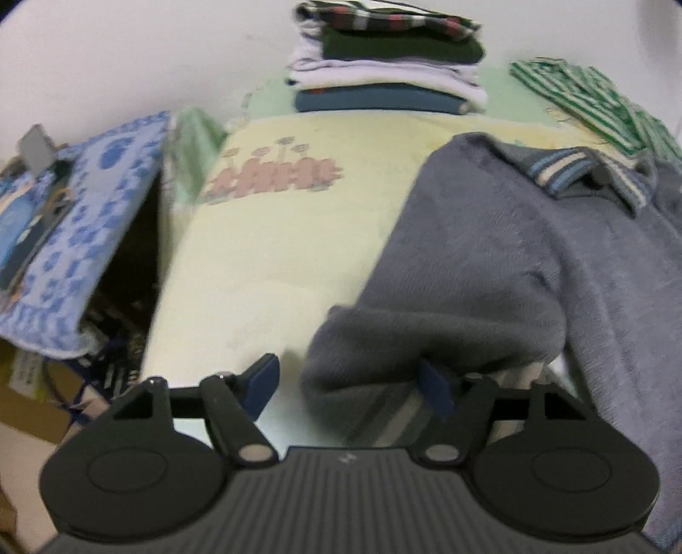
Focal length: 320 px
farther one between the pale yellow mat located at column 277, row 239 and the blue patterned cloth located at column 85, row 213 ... the blue patterned cloth
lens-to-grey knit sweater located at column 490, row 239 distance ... 21.1 cm
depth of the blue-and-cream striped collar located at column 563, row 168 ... 24.5 cm
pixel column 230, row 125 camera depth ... 53.7 cm
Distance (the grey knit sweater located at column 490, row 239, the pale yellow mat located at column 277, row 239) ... 15.6 cm
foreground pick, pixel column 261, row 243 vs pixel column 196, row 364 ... pixel column 196, row 364
